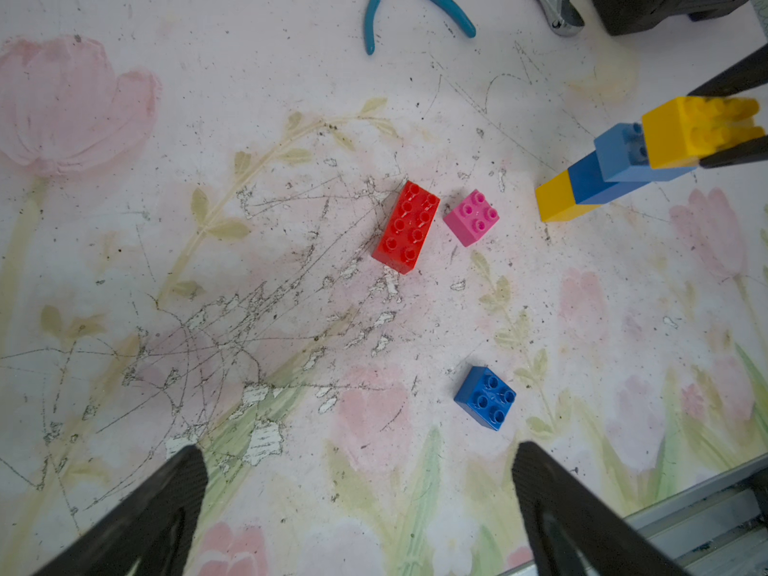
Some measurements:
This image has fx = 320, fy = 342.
the pink square brick located at [470, 221] gripper-relative location (mm; count right and down and forward as positive)	(92, -8, 198)
approach-axis distance from fingertips to the dark blue square brick located at [486, 397] (mm)	112
left or right from the gripper to the dark blue square brick located at [486, 397]	right
